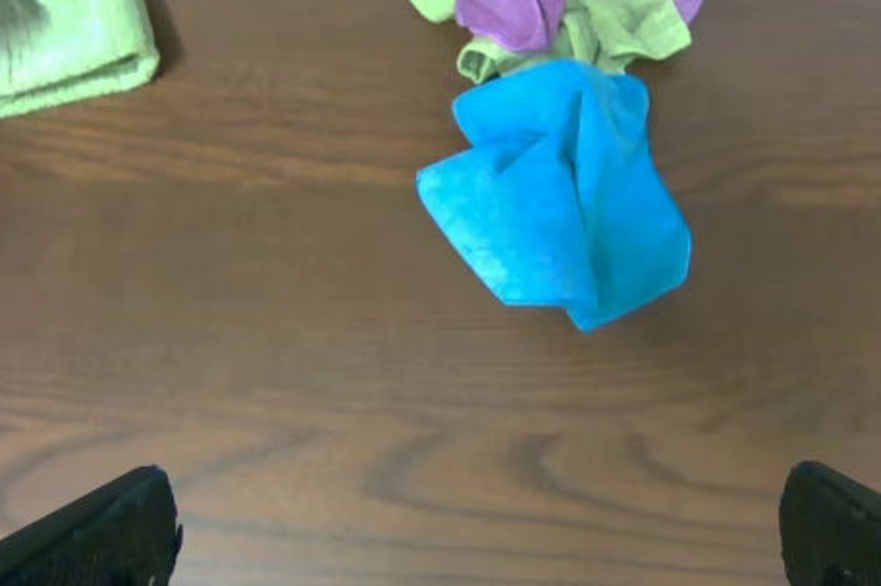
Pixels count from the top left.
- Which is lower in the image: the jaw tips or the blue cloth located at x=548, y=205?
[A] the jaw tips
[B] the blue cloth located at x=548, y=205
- [A] the jaw tips
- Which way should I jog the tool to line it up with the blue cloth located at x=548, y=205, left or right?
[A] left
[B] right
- [B] right
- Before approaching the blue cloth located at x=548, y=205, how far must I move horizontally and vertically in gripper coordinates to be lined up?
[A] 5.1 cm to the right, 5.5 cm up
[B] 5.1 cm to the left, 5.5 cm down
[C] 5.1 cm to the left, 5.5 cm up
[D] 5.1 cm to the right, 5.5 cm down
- [D] 5.1 cm to the right, 5.5 cm down
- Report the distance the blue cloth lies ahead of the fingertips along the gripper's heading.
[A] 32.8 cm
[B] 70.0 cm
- [A] 32.8 cm
